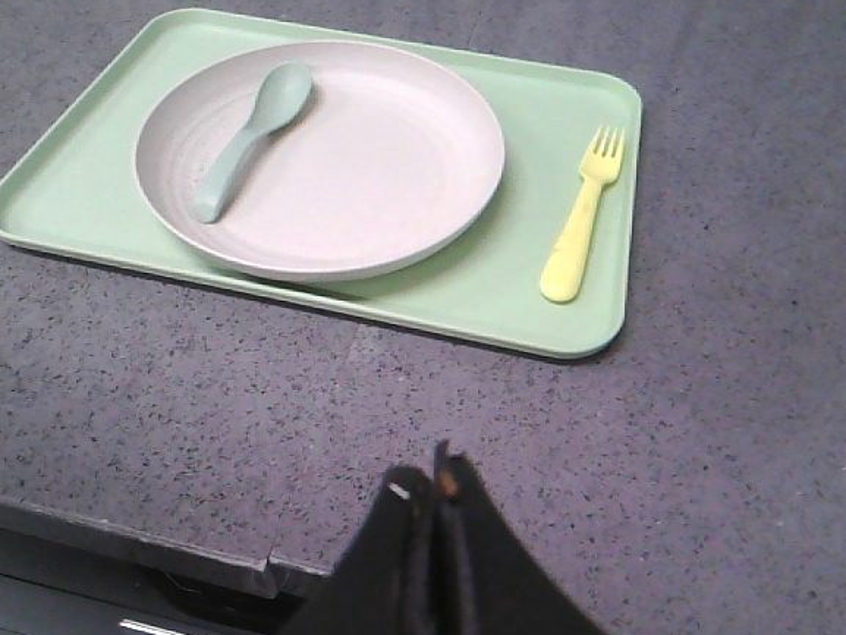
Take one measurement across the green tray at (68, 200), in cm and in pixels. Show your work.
Real size: about 37.8 cm
Opposite edges: (51, 127), (631, 224)
Apparent size = sqrt((631 - 51)^2 + (224 - 127)^2) = 588 px
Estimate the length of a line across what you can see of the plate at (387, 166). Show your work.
Real size: about 22.1 cm
Opposite edges: (135, 161), (503, 161)
Apparent size = 503 - 135 = 368 px
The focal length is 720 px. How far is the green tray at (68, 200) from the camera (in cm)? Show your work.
Distance = focal length * real size / apparent size = 720 * 37.8 / 588 = 46.3 cm
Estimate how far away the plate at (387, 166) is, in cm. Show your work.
Distance = focal length * real size / apparent size = 720 * 22.1 / 368 = 43.2 cm
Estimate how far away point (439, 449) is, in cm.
33.1
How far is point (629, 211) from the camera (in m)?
0.444
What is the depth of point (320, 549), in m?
0.318
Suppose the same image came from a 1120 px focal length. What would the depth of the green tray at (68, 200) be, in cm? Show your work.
Distance = focal length * real size / apparent size = 1120 * 37.8 / 588 = 72.0 cm
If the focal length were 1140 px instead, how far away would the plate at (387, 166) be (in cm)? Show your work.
Distance = focal length * real size / apparent size = 1140 * 22.1 / 368 = 68.5 cm
